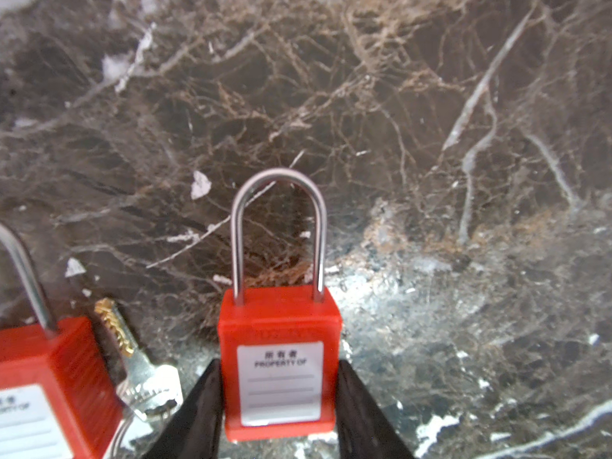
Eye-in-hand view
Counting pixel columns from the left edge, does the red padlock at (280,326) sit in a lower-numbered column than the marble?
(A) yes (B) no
(A) yes
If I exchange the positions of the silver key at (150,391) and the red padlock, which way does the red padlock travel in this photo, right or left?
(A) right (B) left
(B) left
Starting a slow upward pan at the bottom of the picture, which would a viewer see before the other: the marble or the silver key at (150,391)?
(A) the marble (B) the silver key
(B) the silver key
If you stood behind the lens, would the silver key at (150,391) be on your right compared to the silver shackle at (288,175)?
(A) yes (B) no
(B) no
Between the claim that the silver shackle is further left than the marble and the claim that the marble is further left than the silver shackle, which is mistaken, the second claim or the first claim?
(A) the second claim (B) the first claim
(A) the second claim
